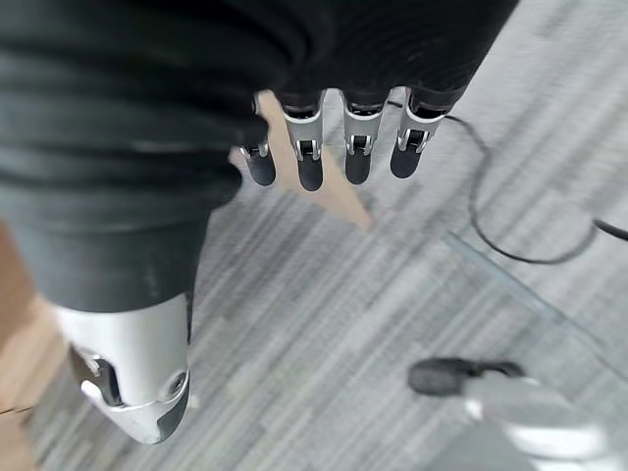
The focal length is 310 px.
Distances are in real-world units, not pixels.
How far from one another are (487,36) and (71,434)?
1.12m

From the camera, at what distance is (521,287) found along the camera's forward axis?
49.9cm

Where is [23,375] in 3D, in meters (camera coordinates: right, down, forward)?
(-0.682, 0.310, 0.762)

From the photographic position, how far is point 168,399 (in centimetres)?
7.5

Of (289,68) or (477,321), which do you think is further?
(477,321)

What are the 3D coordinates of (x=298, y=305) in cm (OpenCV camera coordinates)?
(0.1, 11.0, 61.5)

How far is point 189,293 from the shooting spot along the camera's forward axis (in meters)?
0.06

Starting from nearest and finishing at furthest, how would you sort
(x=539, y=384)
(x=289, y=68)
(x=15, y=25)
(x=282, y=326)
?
(x=15, y=25), (x=289, y=68), (x=539, y=384), (x=282, y=326)

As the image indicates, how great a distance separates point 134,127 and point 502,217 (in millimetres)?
586

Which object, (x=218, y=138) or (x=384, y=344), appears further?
(x=384, y=344)

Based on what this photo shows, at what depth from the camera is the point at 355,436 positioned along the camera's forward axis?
0.58 meters

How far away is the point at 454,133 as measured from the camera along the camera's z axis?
1.726ft

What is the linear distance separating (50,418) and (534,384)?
1.08 meters

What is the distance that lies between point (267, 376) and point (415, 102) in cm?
61.2

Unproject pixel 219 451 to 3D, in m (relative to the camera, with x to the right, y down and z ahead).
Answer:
(-0.171, 0.438, 0.674)

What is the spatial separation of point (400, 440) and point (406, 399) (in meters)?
0.07

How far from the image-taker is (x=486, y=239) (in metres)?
0.51

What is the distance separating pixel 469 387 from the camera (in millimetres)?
507

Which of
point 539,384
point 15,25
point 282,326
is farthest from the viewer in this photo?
point 282,326

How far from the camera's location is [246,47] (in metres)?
0.05

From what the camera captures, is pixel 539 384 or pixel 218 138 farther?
pixel 539 384

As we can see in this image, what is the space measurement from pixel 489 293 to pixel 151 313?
575 mm

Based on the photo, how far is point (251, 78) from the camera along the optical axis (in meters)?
0.05
